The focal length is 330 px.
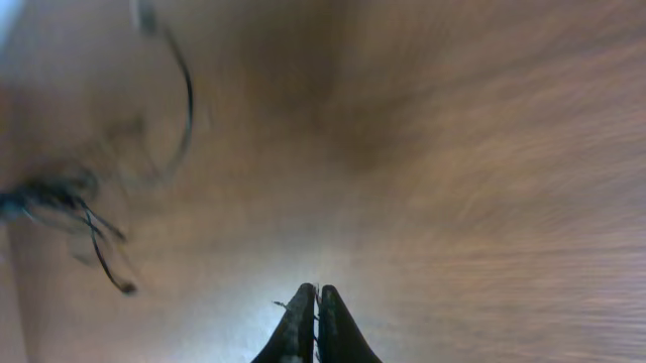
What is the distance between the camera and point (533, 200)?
0.149 m

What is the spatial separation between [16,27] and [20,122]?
170mm

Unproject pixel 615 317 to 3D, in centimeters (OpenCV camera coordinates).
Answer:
(12.3, 5.7, 13.5)

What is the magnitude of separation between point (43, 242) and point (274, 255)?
0.581 metres

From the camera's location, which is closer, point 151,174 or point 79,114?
point 151,174

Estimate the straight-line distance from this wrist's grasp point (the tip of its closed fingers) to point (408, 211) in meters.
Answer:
0.104

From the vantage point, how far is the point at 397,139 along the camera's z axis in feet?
0.606

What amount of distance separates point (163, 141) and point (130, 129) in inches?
2.72

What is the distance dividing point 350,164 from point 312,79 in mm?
63

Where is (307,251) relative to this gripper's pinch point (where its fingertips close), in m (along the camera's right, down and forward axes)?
(-0.009, 0.015, 0.135)

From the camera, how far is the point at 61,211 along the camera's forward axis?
523 millimetres

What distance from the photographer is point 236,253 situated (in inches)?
10.78

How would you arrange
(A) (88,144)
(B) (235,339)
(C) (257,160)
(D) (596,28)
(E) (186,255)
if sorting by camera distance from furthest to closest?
(A) (88,144), (E) (186,255), (B) (235,339), (C) (257,160), (D) (596,28)

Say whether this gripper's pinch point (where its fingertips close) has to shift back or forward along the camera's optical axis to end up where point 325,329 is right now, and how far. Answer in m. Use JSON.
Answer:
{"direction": "back", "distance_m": 0.028}

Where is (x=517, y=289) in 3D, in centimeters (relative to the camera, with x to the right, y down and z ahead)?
(9.4, 5.2, 15.5)

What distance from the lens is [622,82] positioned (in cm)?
12.9

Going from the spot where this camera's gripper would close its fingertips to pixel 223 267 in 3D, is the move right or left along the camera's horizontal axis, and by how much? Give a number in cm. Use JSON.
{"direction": "left", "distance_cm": 8.4}

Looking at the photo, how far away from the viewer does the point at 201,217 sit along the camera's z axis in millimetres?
299

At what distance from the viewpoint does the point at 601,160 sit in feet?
0.439

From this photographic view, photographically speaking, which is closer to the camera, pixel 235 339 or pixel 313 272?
pixel 313 272

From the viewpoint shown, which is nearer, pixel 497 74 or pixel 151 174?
pixel 497 74

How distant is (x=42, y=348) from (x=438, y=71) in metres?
0.858

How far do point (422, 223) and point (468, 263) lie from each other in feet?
0.100

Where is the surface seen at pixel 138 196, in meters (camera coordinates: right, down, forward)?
(-0.204, 0.017, 0.366)

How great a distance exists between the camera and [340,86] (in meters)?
0.203

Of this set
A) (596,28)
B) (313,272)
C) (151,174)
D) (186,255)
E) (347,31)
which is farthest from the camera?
(151,174)

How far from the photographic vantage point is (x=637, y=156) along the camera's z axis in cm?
12.8
